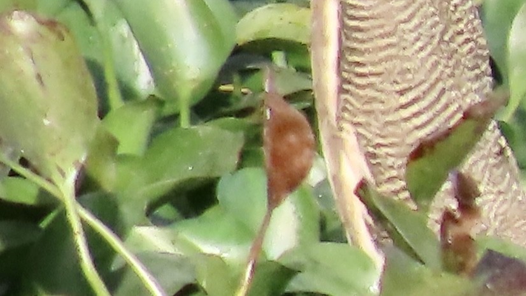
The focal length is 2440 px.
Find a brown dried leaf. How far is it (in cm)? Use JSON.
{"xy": [285, 148], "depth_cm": 165.7}
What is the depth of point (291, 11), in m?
2.138
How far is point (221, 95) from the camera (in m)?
2.176
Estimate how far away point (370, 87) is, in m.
2.168
